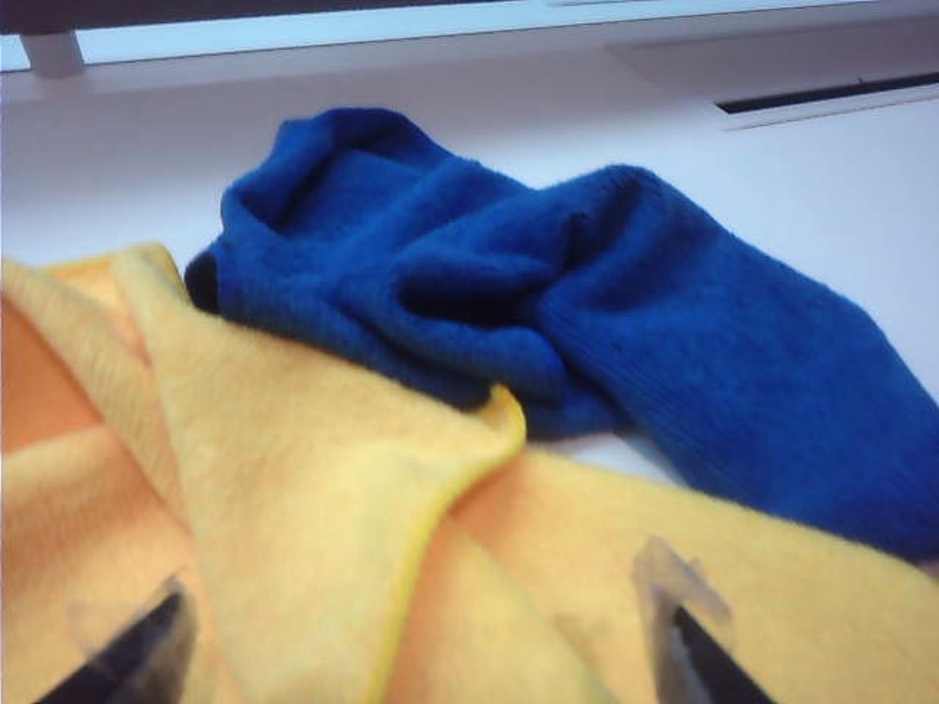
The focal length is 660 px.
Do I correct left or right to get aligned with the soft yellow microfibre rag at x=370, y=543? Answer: Left.
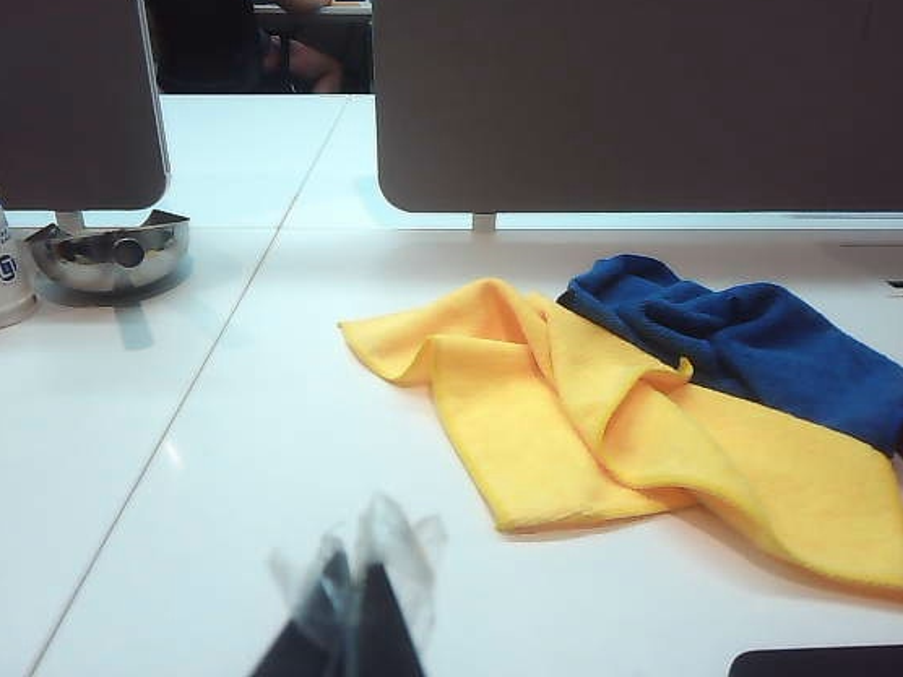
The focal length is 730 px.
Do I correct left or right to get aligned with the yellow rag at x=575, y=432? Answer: Right.
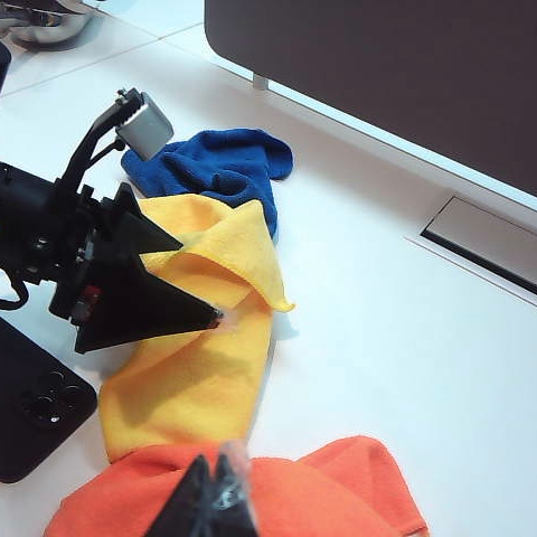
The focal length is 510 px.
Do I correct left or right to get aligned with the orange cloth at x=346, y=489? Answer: Right.
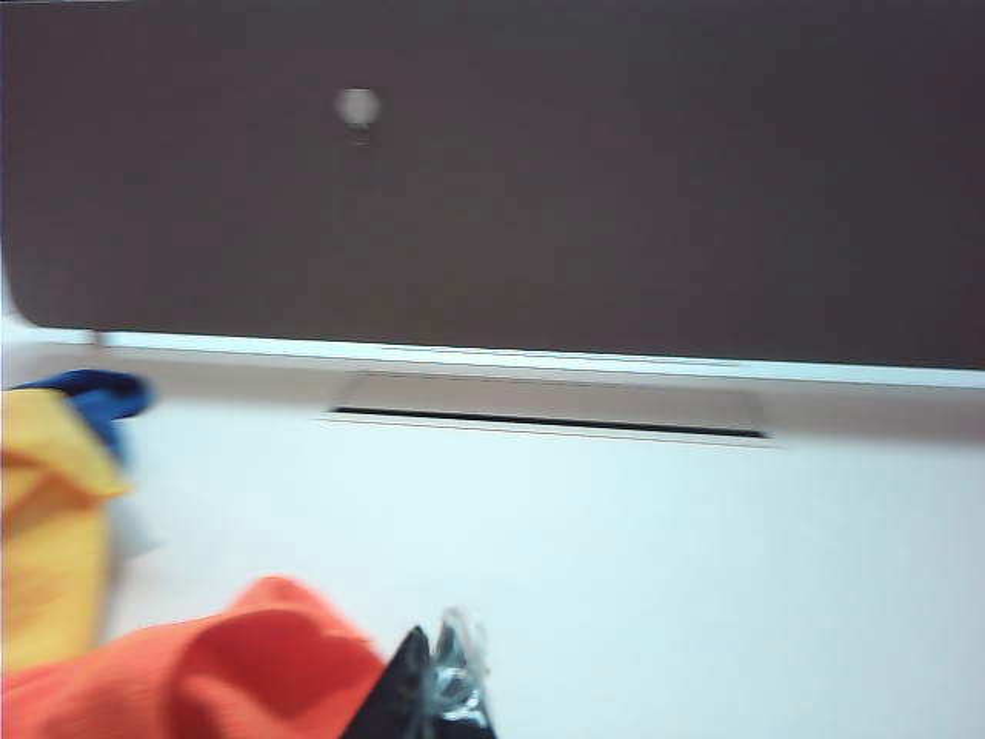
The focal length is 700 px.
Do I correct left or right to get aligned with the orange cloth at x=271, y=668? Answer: Left.
